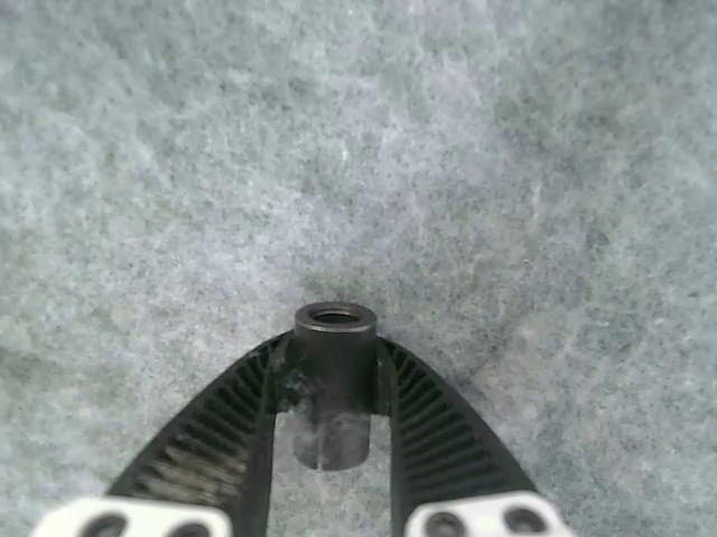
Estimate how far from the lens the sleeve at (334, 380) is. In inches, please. About 4.3 inches.
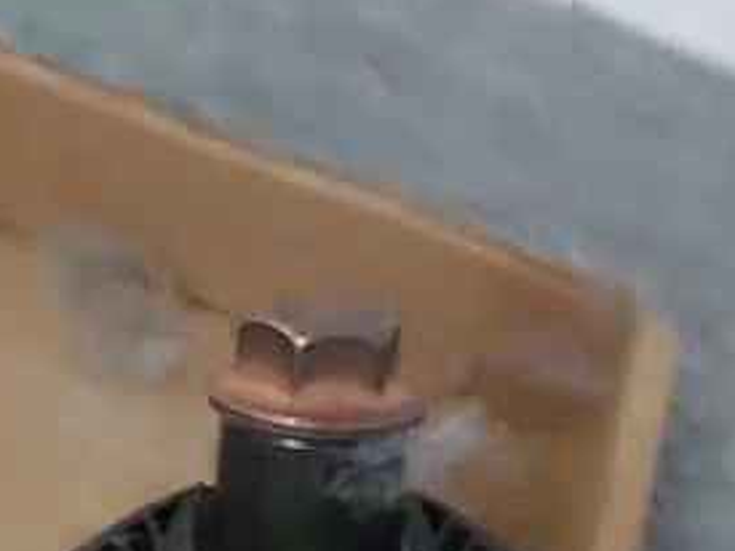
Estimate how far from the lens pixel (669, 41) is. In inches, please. About 12.8 inches.
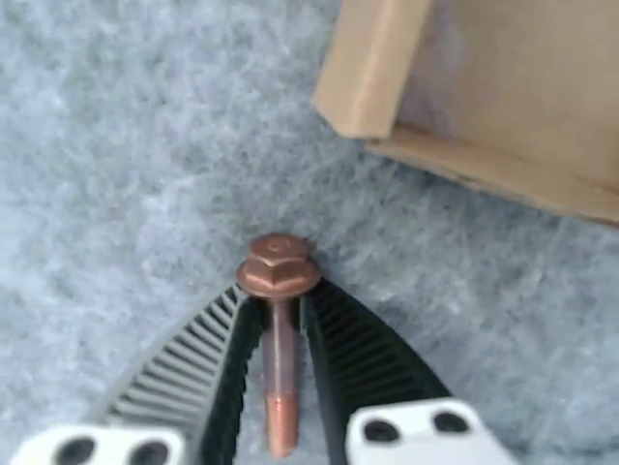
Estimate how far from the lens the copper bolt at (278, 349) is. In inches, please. About 4.6 inches.
